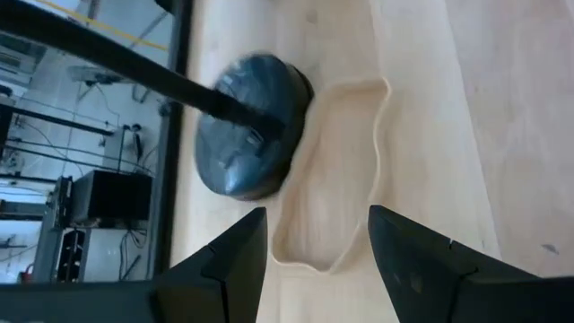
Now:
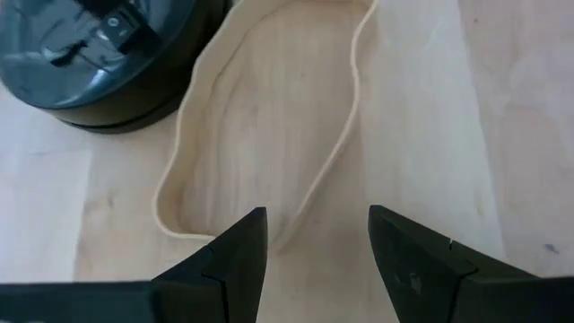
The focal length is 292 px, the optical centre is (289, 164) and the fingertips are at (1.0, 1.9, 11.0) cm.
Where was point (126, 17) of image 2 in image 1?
[256, 135]
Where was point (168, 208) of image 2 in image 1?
[278, 246]
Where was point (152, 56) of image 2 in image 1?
[271, 157]
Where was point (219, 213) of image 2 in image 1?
[309, 248]
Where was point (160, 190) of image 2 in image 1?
[276, 236]
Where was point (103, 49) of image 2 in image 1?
[247, 156]
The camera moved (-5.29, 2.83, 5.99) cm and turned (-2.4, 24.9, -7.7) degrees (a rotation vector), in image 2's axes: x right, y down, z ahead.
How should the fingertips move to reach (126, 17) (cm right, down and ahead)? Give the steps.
Match in image 1: (256, 135)
Lens distortion: small
Corrected for the turn = (256, 135) rotated by (2.4, -24.9, 7.7) degrees = (117, 102)
Disparity in y = 102 − 17 = 85 px
Pixels from centre = 102 − 164 = -62 px
Depth = (focal length × move down − pixels from centre × move ahead) ÷ disparity = (292 × 2.83 − (-62) × 5.99) ÷ 85 = (826.36 − (-371.38)) ÷ 85 = 1197.74 ÷ 85 = 14.1 cm
Right of the camera ≈ -8.0 cm
Down from the camera ≈ -7.2 cm
Offset = (right, down, depth) − fingertips = (-8.0, -7.2, 14.1) − (1.0, 1.9, 11.0) = (-9.0, -9.1, 3.1) cm
Between the fingers? no
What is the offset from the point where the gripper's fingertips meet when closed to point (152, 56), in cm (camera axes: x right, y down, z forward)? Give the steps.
Match in image 1: (271, 157)
Lens distortion: small
Corrected for the turn = (271, 157) rotated by (2.4, -24.9, 7.7) degrees = (133, 131)
Disparity in y = 131 − 56 = 75 px
Pixels from centre = 131 − 164 = -33 px
Depth = (focal length × move down − pixels from centre × move ahead) ÷ disparity = (292 × 2.83 − (-33) × 5.99) ÷ 75 = (826.36 − (-197.67)) ÷ 75 = 1024.03 ÷ 75 = 13.7 cm
Right of the camera = (x − centre x) × depth ÷ focal length = (152 − 289) × 13.7 ÷ 292 = -6.4 cm
Down from the camera = (y − centre y) × depth ÷ focal length = (56 − 164) × 13.7 ÷ 292 = -5.1 cm
Offset = (right, down, depth) − fingertips = (-6.4, -5.1, 13.7) − (1.0, 1.9, 11.0) = (-7.4, -7.0, 2.7) cm
Between the fingers? no
